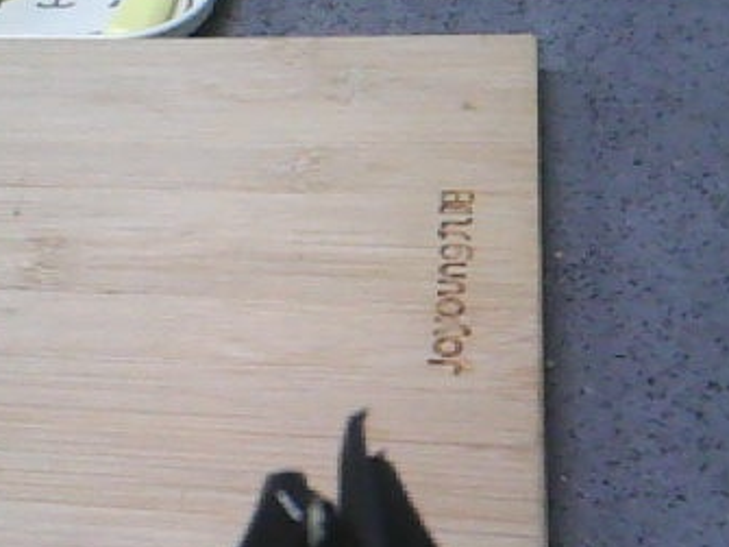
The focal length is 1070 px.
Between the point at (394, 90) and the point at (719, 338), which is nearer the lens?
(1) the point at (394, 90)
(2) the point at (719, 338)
(2) the point at (719, 338)
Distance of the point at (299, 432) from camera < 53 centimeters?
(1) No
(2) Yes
(2) Yes
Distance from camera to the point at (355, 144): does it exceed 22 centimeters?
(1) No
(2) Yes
(2) Yes
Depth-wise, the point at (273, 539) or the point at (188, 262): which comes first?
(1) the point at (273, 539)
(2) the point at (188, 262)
(1) the point at (273, 539)
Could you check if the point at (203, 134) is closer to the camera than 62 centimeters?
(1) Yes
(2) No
(1) Yes
